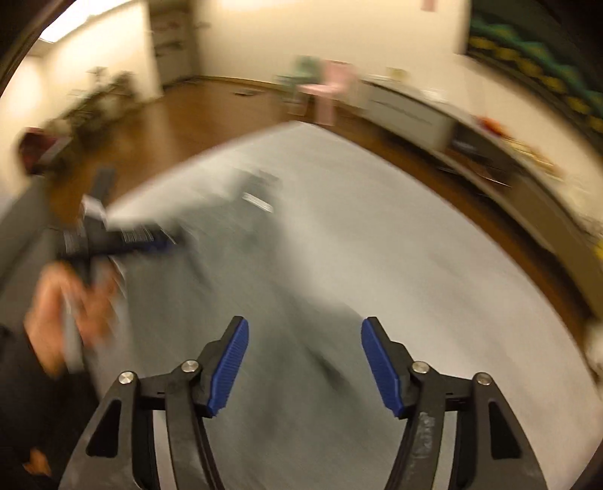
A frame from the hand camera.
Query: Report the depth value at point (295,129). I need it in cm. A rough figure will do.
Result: 43cm.
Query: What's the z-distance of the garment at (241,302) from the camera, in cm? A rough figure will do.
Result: 22cm.
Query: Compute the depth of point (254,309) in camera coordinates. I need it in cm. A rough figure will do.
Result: 21cm.
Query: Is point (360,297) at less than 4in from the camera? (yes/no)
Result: No.
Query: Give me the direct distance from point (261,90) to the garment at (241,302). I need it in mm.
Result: 2730mm.
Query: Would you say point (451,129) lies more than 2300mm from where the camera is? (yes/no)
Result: No.
